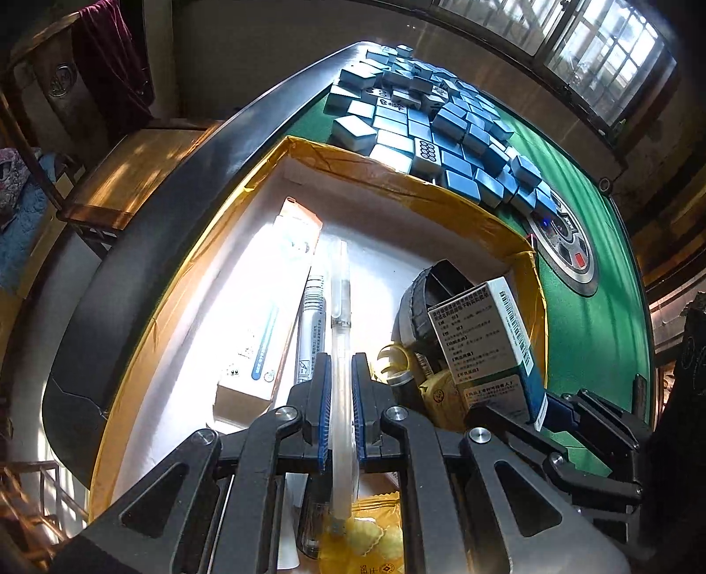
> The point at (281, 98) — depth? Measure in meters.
0.274
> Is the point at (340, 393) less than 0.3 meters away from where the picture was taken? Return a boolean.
true
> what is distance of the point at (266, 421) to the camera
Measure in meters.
0.076
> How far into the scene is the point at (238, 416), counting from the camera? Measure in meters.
0.129
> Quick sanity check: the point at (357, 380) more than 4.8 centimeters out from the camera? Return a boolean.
true
